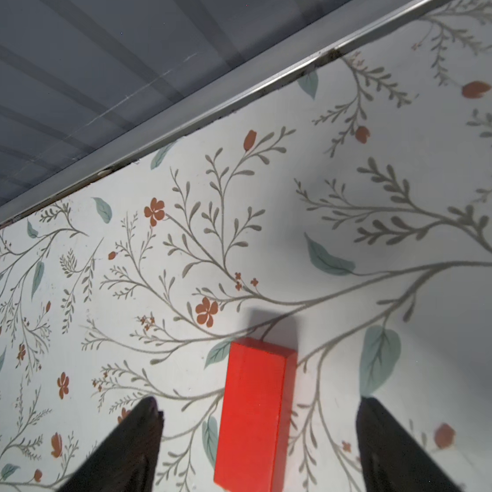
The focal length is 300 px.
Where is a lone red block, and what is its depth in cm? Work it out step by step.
Pixel: (255, 420)
Endpoints: (220, 420), (289, 428)
Size in pixels = √((289 - 220)² + (428 - 420)²) = 69 px
True size ≈ 3.2 cm
Distance = focal length · true size / size in pixels = 300 · 3.2 / 69 = 13.9 cm
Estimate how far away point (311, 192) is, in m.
0.145
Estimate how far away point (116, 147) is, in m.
0.262
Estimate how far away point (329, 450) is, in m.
0.127
